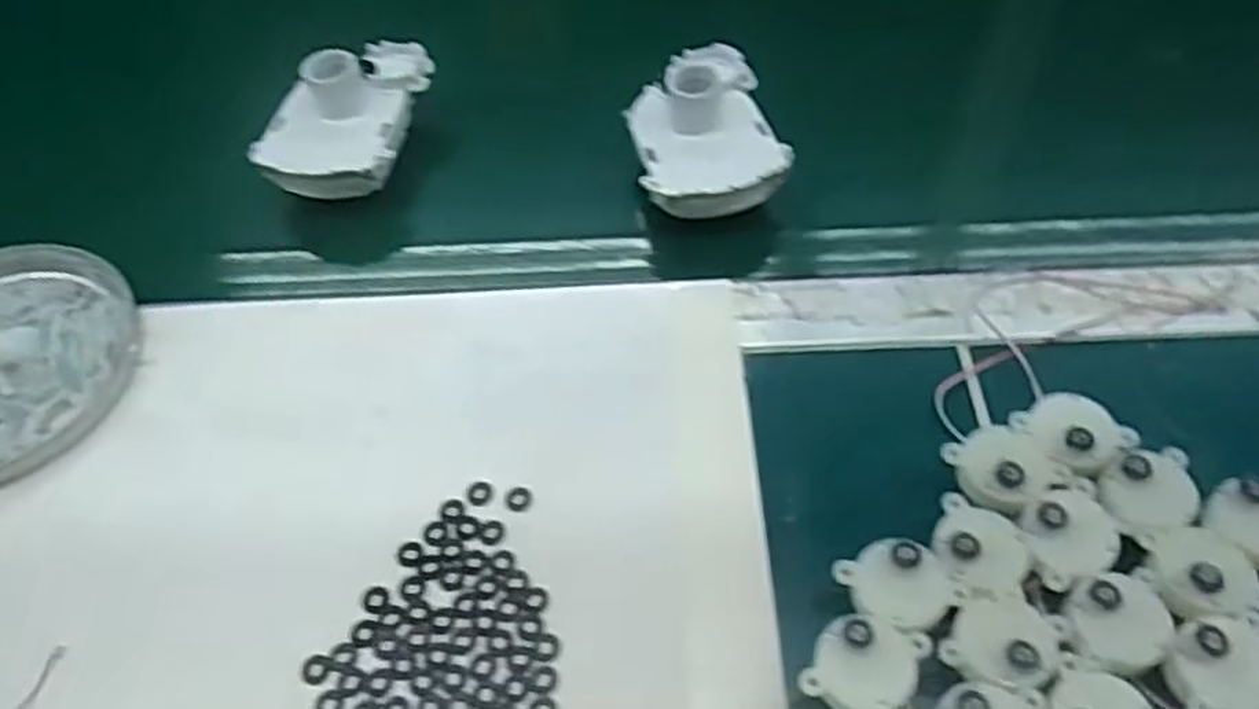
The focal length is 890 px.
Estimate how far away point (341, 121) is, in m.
0.454
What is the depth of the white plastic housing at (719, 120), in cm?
45.1
